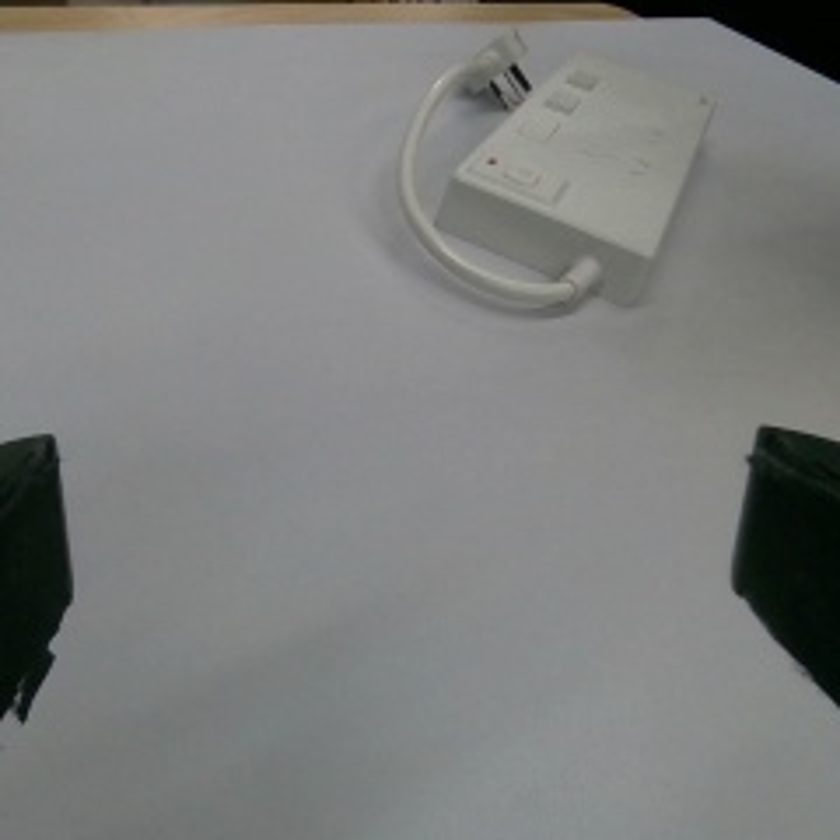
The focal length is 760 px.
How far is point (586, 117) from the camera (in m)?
0.370
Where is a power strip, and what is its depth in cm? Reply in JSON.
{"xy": [565, 187], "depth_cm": 30.8}
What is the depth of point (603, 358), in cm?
27.1
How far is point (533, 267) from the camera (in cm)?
30.1
